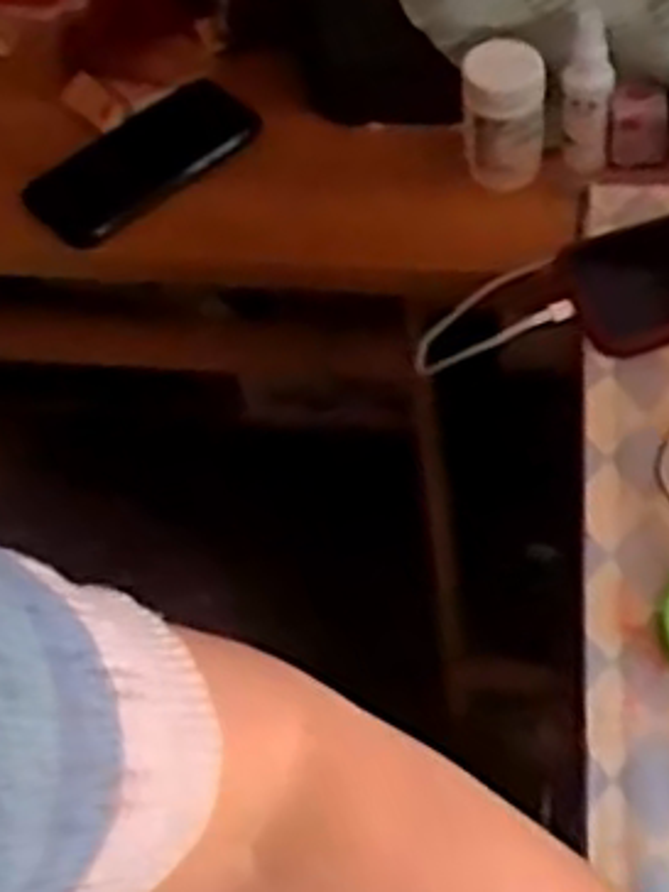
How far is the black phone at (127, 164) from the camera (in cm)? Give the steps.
Edges: (44, 226), (238, 99)
Actual size across the line of sight ≈ 16.8 cm
Size in pixels = √((238 - 44)² + (226 - 99)²) = 232 px
Focal length ≈ 1410 px
Distance from the camera = focal length × actual size / size in pixels = 1410 × 16.8 / 232 = 102.1 cm
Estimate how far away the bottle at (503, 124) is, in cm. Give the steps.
Edges: (503, 37), (503, 192)
Actual size across the line of sight ≈ 10.6 cm
Size in pixels = 192 - 37 = 155 px
Distance from the camera = focal length × actual size / size in pixels = 1410 × 10.6 / 155 = 96.4 cm
